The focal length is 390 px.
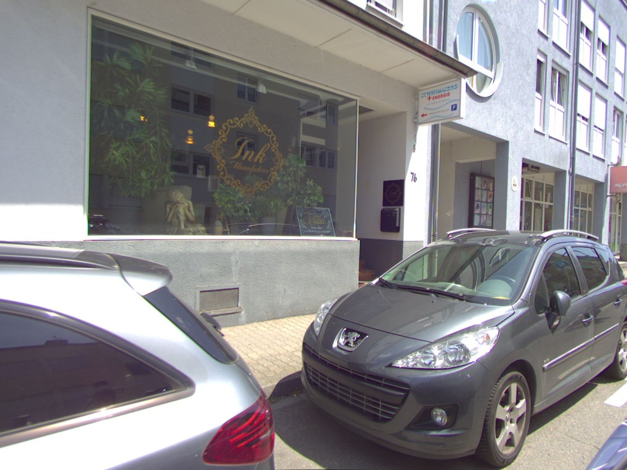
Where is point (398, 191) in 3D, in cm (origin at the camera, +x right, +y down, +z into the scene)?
(164, -81, 743)

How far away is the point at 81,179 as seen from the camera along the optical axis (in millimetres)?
4133

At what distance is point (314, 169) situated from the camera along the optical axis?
749 cm

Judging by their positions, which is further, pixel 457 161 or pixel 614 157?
pixel 614 157

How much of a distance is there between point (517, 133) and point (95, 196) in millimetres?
10033

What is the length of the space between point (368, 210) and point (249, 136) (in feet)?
11.4

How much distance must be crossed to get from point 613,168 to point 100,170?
17.9 m

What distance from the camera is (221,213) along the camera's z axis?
5.59 metres

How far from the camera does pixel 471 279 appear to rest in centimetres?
437

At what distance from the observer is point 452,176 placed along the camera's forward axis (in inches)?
456

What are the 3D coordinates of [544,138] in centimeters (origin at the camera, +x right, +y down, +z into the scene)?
(679, -273, 1124)

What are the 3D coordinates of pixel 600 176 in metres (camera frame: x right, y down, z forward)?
(10.69, -2.08, 14.24)

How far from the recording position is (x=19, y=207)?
3.82 metres

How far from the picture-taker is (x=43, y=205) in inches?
155

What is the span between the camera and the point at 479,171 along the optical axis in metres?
12.1

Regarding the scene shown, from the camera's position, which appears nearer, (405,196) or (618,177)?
(405,196)

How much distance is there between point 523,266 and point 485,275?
3.47ft

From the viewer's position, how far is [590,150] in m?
13.7

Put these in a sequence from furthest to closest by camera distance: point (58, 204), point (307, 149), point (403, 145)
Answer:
point (307, 149)
point (403, 145)
point (58, 204)

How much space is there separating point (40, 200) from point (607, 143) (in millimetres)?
18229

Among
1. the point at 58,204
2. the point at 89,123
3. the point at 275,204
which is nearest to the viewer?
the point at 58,204

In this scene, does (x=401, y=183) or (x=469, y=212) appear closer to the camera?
(x=401, y=183)

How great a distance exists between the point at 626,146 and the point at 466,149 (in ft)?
34.2
